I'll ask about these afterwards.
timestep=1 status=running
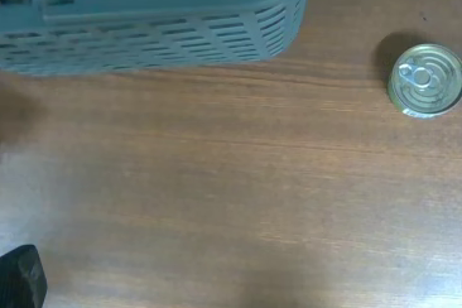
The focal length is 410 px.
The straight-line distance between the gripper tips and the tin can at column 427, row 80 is 0.387 m.
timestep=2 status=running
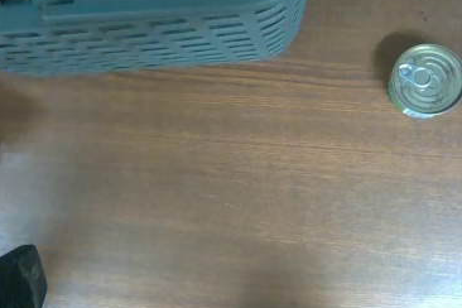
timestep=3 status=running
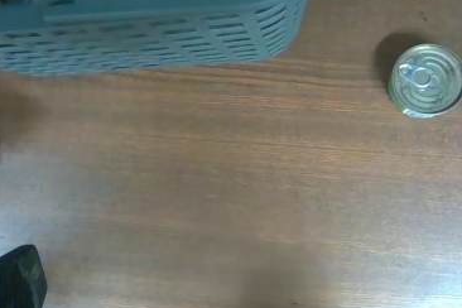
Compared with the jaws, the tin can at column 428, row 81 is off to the right.
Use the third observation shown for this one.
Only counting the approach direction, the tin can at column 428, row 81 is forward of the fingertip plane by 0.336 m.
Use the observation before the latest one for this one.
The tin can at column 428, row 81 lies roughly 0.387 m from the fingertips.
